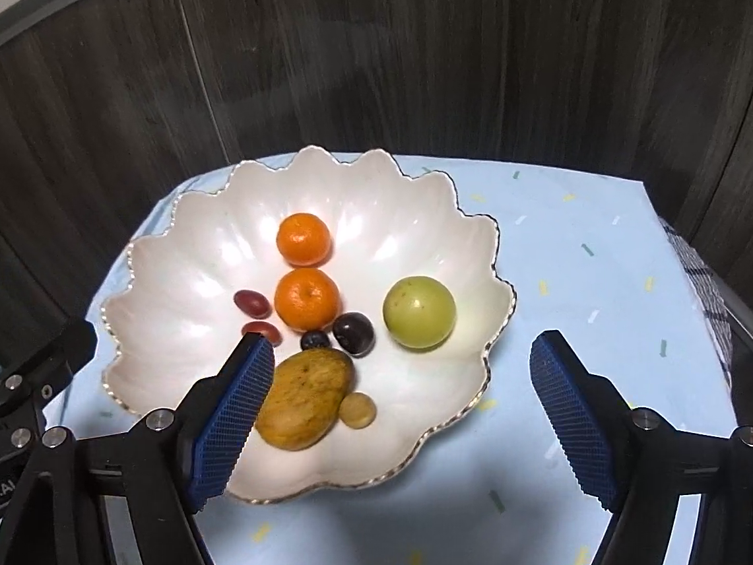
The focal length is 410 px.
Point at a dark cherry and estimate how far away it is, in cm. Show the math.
Location: (353, 330)
Edges: (338, 316), (371, 349)
Size in the image = sqrt((371 - 338)**2 + (349 - 316)**2) = 47 px
Real size ~ 3.2 cm
Depth = focal length * real size / size in the image = 410 * 3.2 / 47 = 27.9 cm
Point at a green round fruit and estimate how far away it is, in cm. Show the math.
Location: (419, 306)
Edges: (383, 312), (456, 312)
Size in the image = 456 - 383 = 73 px
Real size ~ 4.7 cm
Depth = focal length * real size / size in the image = 410 * 4.7 / 73 = 26.4 cm
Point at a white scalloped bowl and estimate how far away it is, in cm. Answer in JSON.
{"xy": [177, 324], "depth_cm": 27.9}
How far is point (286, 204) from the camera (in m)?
0.352
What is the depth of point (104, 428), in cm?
22.5
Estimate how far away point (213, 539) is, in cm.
17.9
